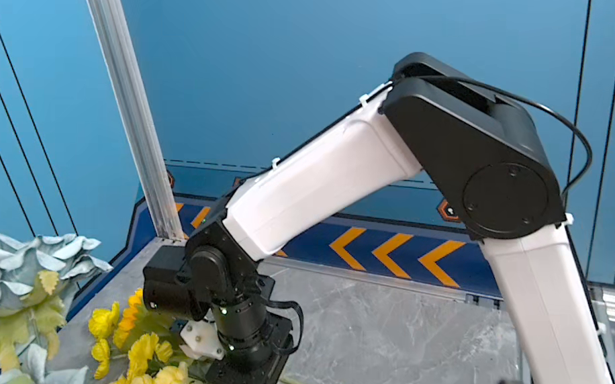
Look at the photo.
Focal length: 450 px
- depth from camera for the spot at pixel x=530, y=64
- 59.2 cm
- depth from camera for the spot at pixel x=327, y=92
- 72.1 cm
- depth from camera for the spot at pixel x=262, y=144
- 82.1 cm
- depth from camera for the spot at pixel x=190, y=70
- 80.1 cm
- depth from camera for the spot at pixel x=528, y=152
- 30.3 cm
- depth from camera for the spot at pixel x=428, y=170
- 32.1 cm
